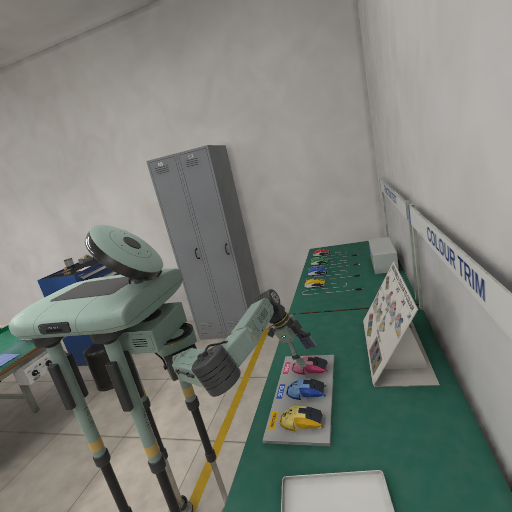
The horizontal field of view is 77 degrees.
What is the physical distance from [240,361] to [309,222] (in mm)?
2414

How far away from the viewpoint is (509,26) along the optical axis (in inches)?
18.13

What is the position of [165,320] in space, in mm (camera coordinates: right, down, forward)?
(-296, 211, 1054)

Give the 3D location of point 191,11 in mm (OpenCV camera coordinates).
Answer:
(-555, -2106, 2773)

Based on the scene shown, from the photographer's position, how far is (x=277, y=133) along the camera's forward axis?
9.545 feet

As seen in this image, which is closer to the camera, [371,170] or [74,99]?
[371,170]

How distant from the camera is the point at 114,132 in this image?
330.2 cm

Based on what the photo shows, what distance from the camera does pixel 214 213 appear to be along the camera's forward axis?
2.818 m

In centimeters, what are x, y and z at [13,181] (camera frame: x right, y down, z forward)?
(-287.6, -88.4, 382.0)

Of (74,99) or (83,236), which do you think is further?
(83,236)

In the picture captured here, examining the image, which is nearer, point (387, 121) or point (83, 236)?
point (387, 121)

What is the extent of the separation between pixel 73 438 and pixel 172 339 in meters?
1.917

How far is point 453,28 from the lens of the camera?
665 millimetres

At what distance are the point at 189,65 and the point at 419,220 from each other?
2667mm

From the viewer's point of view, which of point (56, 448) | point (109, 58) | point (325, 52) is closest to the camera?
point (56, 448)

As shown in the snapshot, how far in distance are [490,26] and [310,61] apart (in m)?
2.489

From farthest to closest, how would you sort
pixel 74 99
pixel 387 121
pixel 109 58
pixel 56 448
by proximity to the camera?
pixel 74 99, pixel 109 58, pixel 56 448, pixel 387 121

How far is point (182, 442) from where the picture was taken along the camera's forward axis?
2.044 metres

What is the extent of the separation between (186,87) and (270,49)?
83.1 cm

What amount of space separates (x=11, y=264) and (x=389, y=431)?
16.237 feet

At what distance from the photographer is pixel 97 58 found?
310.6 centimetres

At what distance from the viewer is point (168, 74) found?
2.987 metres

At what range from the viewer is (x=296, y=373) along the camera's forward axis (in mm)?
1166
